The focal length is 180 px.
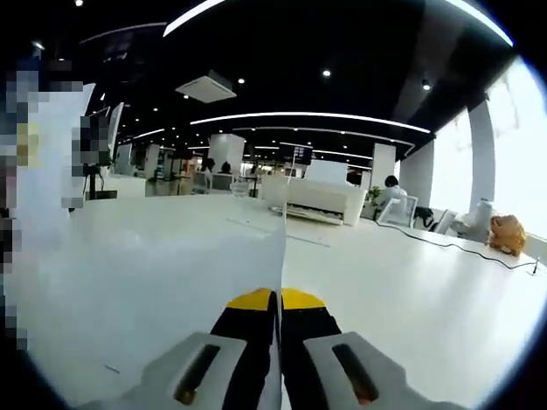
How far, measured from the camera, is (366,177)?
16.946 ft

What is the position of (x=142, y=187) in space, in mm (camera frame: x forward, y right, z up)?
(1709, -1489, 202)

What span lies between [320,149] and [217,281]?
5.938 m

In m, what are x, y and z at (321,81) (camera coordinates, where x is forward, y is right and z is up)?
(2.741, 0.884, 2.264)

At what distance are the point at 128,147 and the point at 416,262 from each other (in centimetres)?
432.8

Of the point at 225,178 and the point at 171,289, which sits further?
the point at 225,178

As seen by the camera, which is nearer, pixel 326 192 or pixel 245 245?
pixel 245 245

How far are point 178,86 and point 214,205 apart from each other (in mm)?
3468

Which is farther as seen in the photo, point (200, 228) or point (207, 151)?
point (207, 151)

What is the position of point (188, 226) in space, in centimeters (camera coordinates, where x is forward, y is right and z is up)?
(39.3, -19.8, -5.0)

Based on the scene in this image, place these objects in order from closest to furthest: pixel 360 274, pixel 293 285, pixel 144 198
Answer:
pixel 293 285, pixel 360 274, pixel 144 198

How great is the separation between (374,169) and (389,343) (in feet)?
18.724

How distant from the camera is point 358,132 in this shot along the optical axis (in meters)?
4.597

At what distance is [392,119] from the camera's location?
3.223 meters

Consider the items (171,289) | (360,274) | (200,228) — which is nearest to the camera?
(171,289)

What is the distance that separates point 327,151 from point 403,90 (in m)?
3.494

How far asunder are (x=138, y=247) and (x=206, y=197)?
0.732 metres

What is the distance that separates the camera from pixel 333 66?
2.196 meters

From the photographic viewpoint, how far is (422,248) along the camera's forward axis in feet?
1.381

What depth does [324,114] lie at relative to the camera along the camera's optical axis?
3.699 metres

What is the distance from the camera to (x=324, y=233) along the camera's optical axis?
1.636ft

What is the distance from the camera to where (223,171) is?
3318 mm

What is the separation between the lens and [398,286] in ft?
0.711
